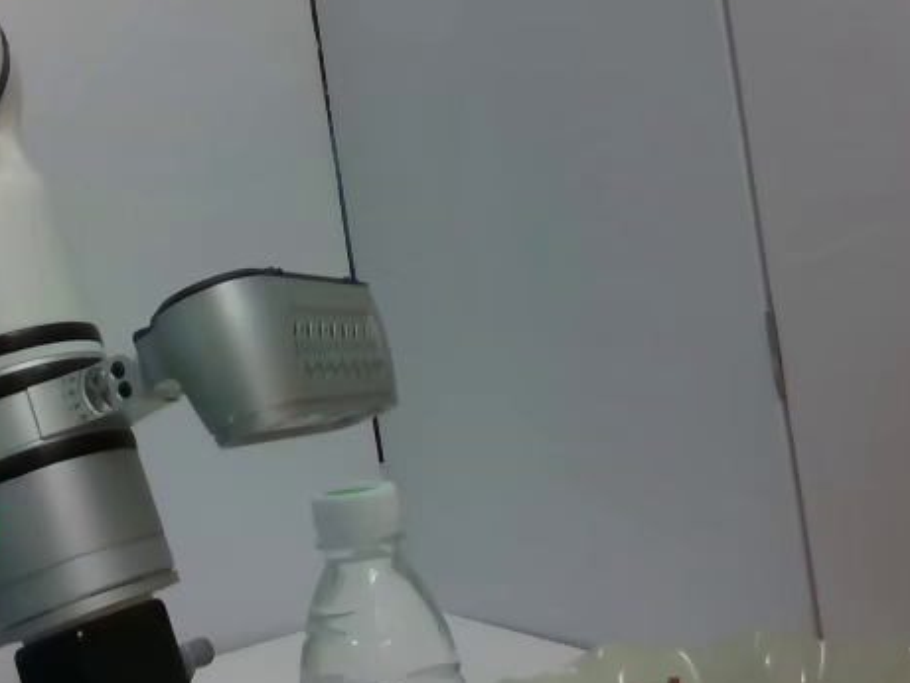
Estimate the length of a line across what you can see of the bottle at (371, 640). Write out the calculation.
Actual span: about 5.2 cm
Edge pixels: (305, 647), (449, 633)
Span in pixels = sqrt((449 - 305)^2 + (647 - 633)^2) = 145 px
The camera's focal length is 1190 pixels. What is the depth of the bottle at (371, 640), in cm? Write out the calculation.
Depth = focal length * actual span / span in pixels = 1190 * 5.2 / 145 = 42.7 cm
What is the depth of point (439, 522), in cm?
93.1
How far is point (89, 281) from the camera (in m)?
0.894
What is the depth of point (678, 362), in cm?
69.9
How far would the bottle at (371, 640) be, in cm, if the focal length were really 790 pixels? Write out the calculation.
Depth = focal length * actual span / span in pixels = 790 * 5.2 / 145 = 28.3 cm
